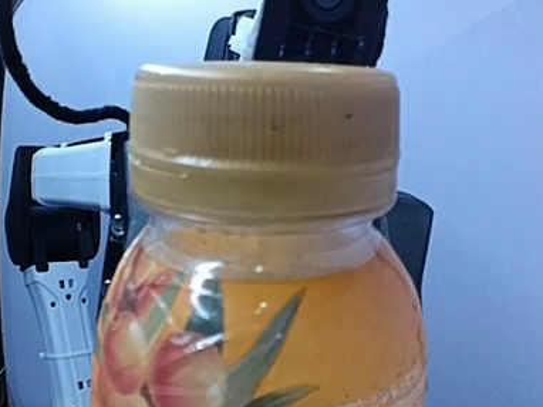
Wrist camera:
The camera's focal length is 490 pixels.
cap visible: Yes
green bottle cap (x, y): Green bottle cap not visible
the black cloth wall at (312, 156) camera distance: No black cloth wall in this image
